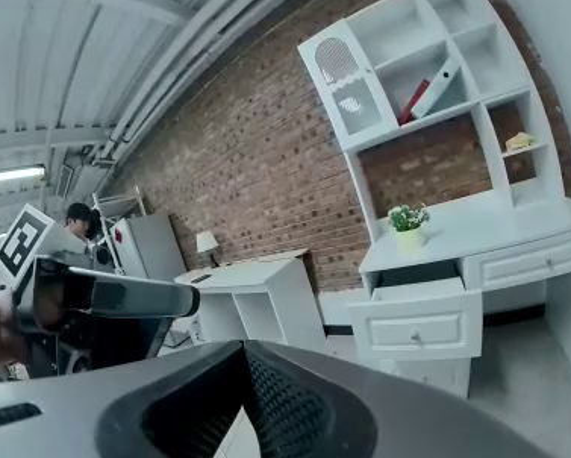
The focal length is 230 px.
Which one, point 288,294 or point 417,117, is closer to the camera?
point 417,117

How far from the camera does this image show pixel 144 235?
2168mm

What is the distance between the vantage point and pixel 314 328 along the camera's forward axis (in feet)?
5.411

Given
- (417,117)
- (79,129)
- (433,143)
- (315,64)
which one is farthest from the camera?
(79,129)

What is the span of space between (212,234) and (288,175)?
105.1 centimetres

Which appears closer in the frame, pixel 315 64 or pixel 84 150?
pixel 315 64

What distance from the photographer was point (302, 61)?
1428mm

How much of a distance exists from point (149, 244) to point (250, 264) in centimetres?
127.2

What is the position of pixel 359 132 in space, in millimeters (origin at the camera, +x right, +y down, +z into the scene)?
(385, -483, 1107)

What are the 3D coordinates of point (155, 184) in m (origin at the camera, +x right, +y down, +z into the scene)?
(-1.635, -0.580, 2.557)

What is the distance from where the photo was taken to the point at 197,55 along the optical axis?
5.141 feet

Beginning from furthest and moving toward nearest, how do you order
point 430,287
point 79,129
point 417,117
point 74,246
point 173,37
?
point 79,129
point 173,37
point 417,117
point 430,287
point 74,246

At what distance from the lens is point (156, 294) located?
0.140 meters

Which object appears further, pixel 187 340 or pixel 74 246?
pixel 187 340

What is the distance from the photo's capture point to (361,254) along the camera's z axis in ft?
5.211

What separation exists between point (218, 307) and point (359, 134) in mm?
1619

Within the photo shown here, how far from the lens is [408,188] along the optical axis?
53.08 inches

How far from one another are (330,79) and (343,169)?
58.5cm

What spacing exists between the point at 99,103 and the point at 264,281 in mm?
2746

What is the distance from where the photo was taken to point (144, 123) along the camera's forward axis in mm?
2121

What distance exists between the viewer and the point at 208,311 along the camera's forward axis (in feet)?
5.817

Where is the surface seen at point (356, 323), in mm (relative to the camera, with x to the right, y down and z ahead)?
(236, 303, 707)

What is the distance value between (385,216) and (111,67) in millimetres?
2734
